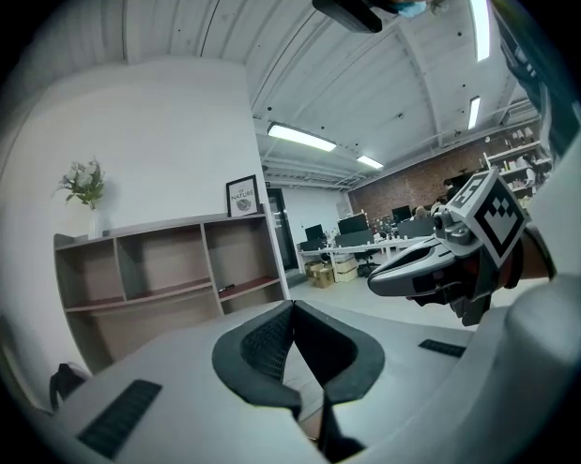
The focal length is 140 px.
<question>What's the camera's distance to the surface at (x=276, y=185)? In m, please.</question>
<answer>approx. 3.744 m</answer>
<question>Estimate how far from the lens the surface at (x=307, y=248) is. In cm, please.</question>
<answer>approx. 345.7 cm</answer>
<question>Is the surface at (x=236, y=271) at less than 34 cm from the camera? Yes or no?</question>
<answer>no</answer>
